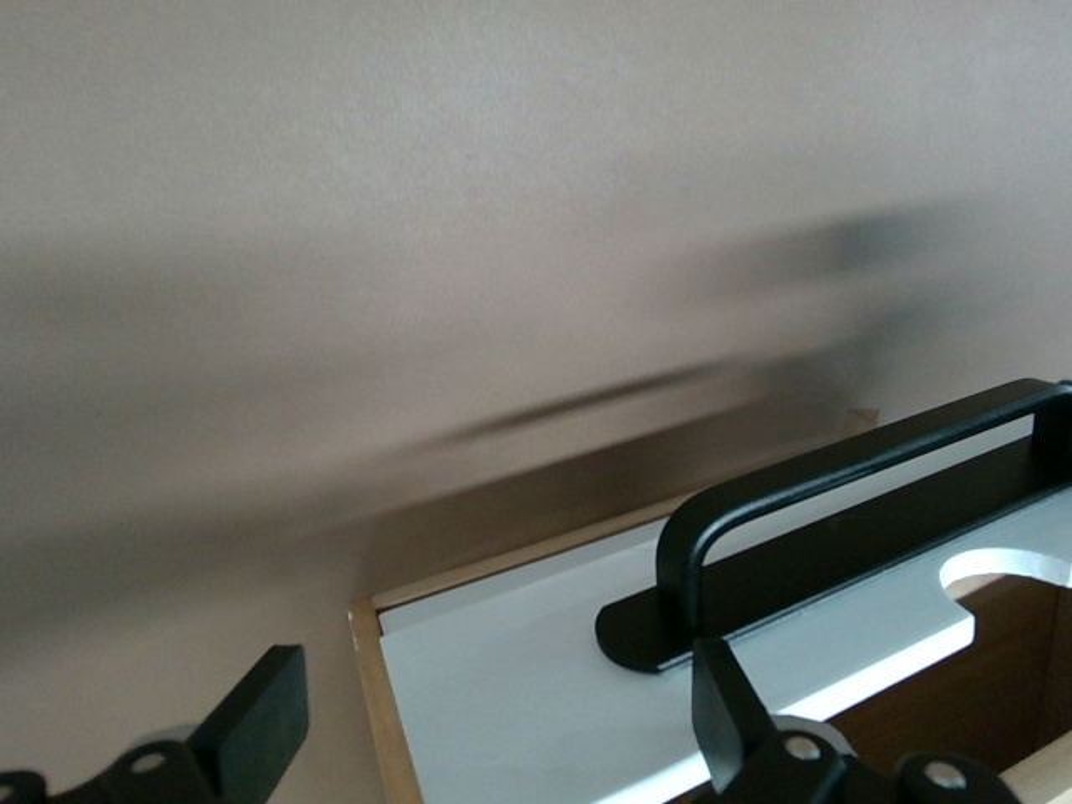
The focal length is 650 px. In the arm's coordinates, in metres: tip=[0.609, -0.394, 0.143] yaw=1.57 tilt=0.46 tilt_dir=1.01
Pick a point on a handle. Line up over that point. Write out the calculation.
Handle: pixel (721, 510)
Going straight down, the gripper lands at: (389, 450)
Offset right in the image ≈ 0.095 m
Offset up in the image ≈ 0.002 m
Image right, in the arm's axes = (cos(yaw), sin(yaw)) = (cos(1.57), sin(1.57)) = (0.001, 1.000)
Image up, in the arm's axes = (-sin(yaw), cos(yaw)) = (-1.000, 0.001)
Move = offset right × image right + offset up × image up = 0.095 × (0.001, 1.000) + 0.002 × (-1.000, 0.001) = (-0.002, 0.095) m
Goal = tip + move = (0.609, -0.394) + (-0.002, 0.095) = (0.607, -0.299) m
Distance to move = √((-0.002)² + 0.095²) = 0.095 m
Lined up already (within 0.02 m)? 0.095 ≥ 0.02, so no
